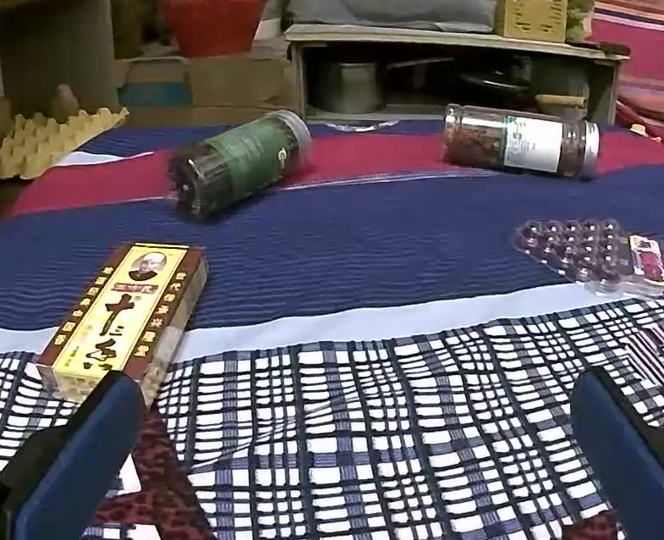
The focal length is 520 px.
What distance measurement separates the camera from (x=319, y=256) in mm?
352

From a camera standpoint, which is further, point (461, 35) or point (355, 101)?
point (355, 101)

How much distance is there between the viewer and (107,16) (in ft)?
2.747

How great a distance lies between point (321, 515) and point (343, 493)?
0.014 metres

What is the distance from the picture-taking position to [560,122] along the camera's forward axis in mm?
446

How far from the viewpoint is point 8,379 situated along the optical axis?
0.236 m

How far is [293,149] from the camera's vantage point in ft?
1.444

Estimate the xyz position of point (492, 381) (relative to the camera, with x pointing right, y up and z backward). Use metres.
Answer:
(0.078, -0.055, -0.245)

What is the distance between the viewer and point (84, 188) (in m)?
0.438

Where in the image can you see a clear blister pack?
[595,251]

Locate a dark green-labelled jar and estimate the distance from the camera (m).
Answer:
(240, 162), 0.394 m

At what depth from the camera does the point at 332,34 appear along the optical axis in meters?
0.982

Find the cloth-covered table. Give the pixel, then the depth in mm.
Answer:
(354, 241), 369 mm

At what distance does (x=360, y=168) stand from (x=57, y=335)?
0.317 metres

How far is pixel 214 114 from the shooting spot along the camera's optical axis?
951 millimetres

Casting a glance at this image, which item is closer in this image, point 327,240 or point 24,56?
point 327,240

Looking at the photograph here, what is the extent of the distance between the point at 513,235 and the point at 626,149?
0.274 m

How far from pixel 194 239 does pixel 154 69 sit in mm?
698

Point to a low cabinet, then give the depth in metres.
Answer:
(456,63), 1.142 metres

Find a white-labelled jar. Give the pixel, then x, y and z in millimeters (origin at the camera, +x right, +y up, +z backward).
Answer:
(519, 141), at (172, 116, -450)

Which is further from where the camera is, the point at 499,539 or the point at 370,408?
the point at 370,408

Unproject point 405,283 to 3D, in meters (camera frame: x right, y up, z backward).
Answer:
(0.046, -0.008, -0.323)
